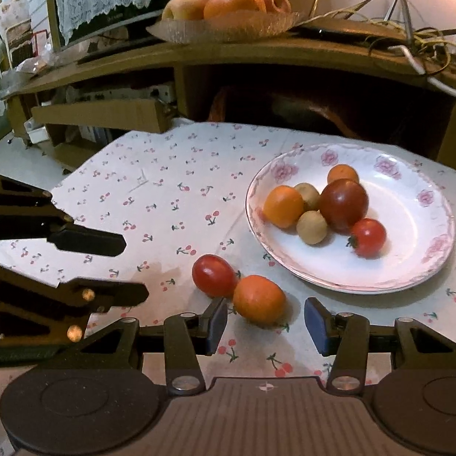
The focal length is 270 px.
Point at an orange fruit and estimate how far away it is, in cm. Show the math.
Pixel: (258, 299)
Edges: (235, 288), (283, 312)
Size in the image = √((283 − 235)² + (312 − 288)²) = 54 px
Actual size ≈ 3.4 cm
Distance from the camera = focal length × actual size ÷ size in the image = 270 × 3.4 ÷ 54 = 17.0 cm
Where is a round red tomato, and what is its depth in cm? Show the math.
Pixel: (213, 275)
Edges: (201, 290), (228, 263)
Size in the image = √((228 − 201)² + (290 − 263)²) = 38 px
Actual size ≈ 2.8 cm
Distance from the camera = focal length × actual size ÷ size in the image = 270 × 2.8 ÷ 38 = 19.9 cm
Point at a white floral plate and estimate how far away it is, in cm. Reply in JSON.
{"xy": [413, 211], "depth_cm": 23.3}
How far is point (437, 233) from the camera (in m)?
0.199
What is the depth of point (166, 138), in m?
0.384
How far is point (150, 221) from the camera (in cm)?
26.1
